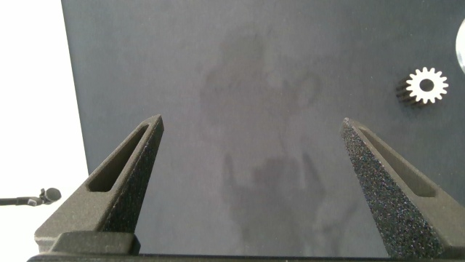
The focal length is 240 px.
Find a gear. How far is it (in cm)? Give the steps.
Pixel: (425, 75)
Edges: (413, 97), (441, 73)
Size in the image = √((441 − 413)² + (97 − 73)²) = 37 px
True size ≈ 4.0 cm
Depth = focal length × true size / size in the image = 240 × 4.0 / 37 = 25.9 cm
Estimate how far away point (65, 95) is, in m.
0.374
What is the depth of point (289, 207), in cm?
30.5
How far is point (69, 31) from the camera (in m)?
0.386
